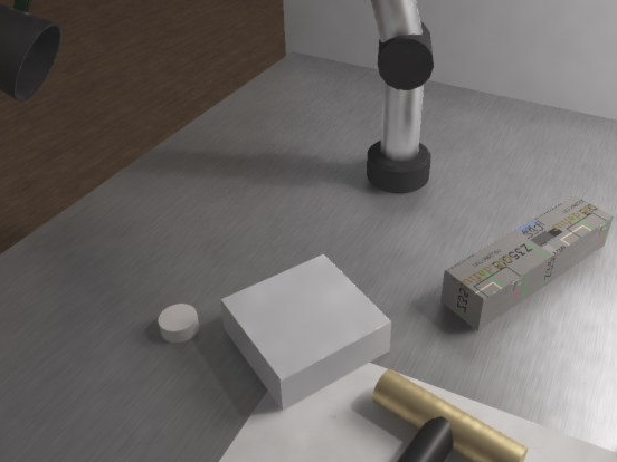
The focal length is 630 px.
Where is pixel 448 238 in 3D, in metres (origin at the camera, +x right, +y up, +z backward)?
(0.141, -0.008, -0.629)

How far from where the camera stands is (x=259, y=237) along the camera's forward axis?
0.641 metres

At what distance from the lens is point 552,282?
1.881ft

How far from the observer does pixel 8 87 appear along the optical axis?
25.73 inches

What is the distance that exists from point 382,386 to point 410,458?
5.9 centimetres

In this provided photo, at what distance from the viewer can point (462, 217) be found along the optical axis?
25.79 inches

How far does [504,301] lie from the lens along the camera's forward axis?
21.01 inches

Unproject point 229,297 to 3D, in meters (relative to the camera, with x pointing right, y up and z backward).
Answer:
(-0.063, -0.054, -0.525)

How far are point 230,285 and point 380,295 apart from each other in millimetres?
136

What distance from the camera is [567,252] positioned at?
1.846 feet

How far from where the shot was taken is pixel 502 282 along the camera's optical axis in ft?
1.712

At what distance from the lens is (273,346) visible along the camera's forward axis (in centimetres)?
48.3

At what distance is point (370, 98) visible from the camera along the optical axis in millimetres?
871

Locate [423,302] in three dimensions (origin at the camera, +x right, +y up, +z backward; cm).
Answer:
(10.2, -6.4, -56.1)
